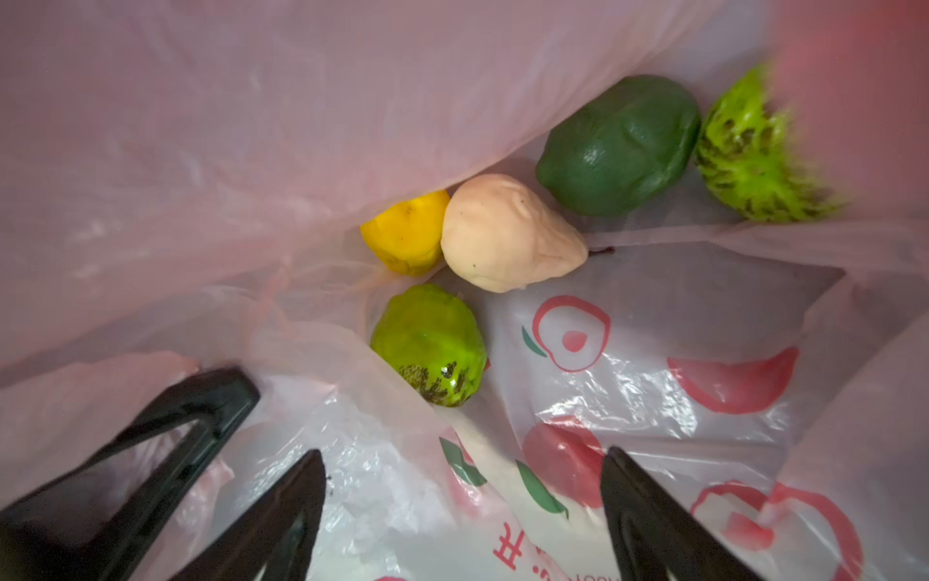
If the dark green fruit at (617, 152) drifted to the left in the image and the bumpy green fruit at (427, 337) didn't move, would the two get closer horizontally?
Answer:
Yes.
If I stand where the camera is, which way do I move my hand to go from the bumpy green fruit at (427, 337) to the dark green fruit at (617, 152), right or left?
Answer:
Right.
